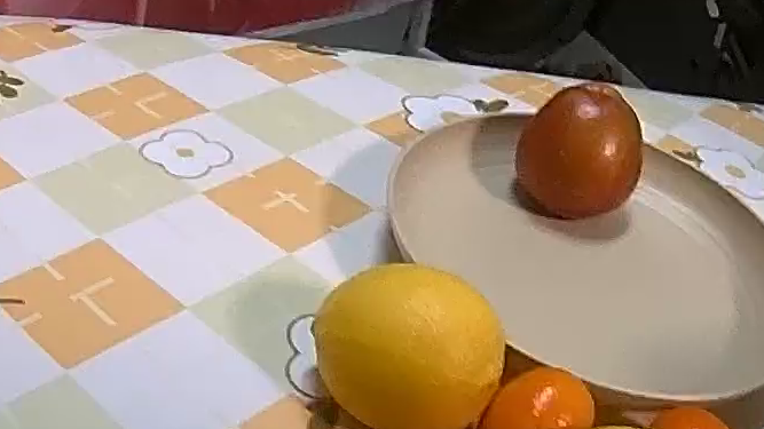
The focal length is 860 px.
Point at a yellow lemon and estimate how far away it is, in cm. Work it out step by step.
Position in the image: (408, 342)
Edge pixels: (314, 331), (501, 369)
Apparent size = sqrt((501 - 314)^2 + (369 - 331)^2) = 191 px
Real size: about 6.0 cm
Depth = focal length * real size / apparent size = 860 * 6.0 / 191 = 27.0 cm
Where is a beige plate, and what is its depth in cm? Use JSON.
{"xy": [669, 295], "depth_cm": 35.9}
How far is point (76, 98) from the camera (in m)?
0.44
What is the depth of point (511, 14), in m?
1.41
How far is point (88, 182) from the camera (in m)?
0.38
